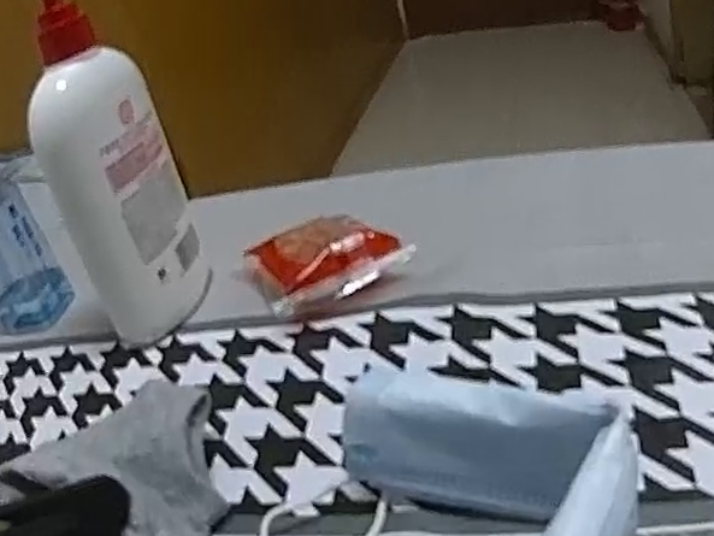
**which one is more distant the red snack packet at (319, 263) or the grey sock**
the red snack packet

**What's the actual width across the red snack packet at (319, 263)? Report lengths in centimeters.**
6.7 cm

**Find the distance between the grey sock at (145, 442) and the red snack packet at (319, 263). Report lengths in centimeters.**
12.3 cm

